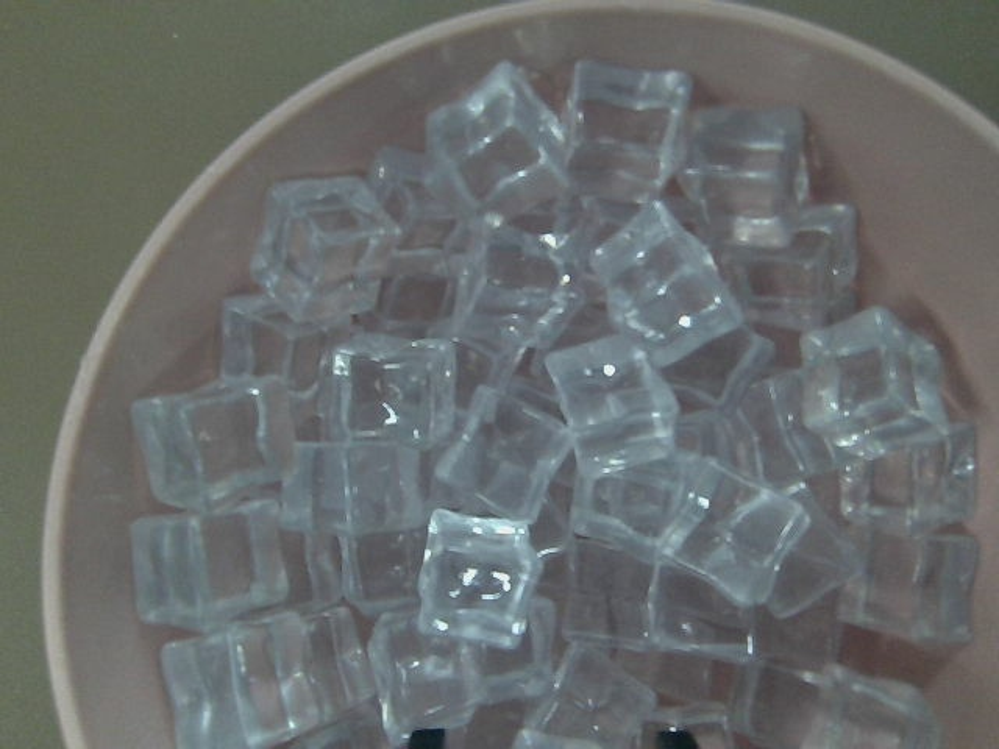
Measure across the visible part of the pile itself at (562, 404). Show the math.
Physical size ~ 16.6 cm
Endpoints: (135, 404), (945, 404)
Size in the image = 945 - 135 = 810 px
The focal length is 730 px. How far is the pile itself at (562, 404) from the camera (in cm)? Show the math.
Depth = focal length * physical size / size in the image = 730 * 16.6 / 810 = 15.0 cm
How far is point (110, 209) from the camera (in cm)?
23.4
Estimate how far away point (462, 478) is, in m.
0.163
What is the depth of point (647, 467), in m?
0.164
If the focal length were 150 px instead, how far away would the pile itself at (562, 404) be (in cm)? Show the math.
Depth = focal length * physical size / size in the image = 150 * 16.6 / 810 = 3.1 cm
